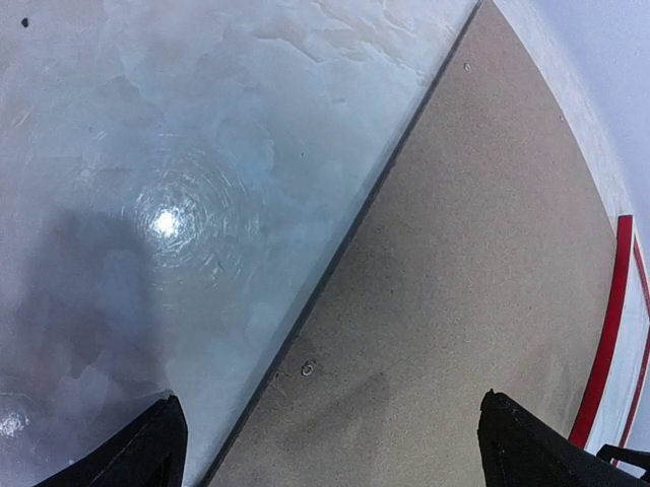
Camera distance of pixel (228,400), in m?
0.106

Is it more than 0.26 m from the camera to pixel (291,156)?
No

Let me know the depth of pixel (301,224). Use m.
0.122

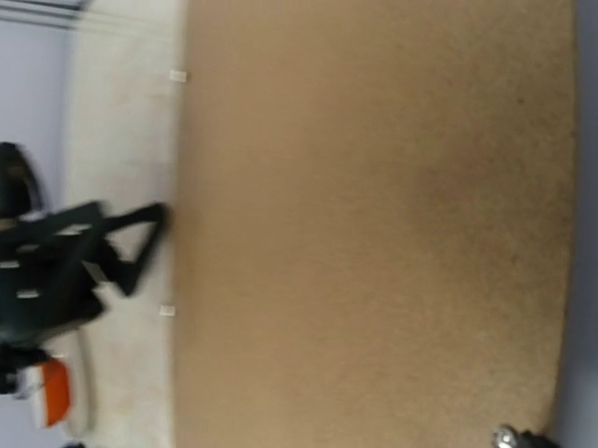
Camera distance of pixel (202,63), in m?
0.307

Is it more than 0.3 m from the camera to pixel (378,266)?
No

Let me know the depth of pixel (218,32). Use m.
0.289

